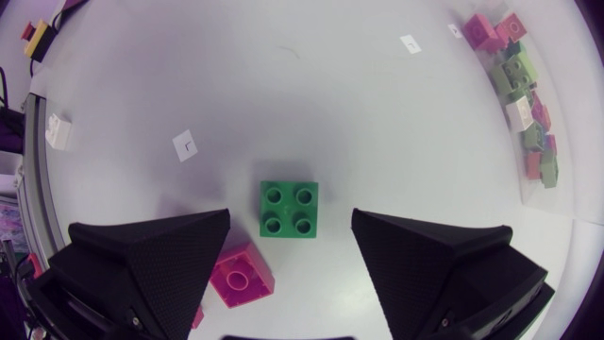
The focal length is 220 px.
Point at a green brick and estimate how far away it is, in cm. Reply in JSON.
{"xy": [289, 208], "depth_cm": 11.5}
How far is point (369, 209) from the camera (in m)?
0.134
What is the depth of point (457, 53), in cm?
14.9
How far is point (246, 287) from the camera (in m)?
0.113
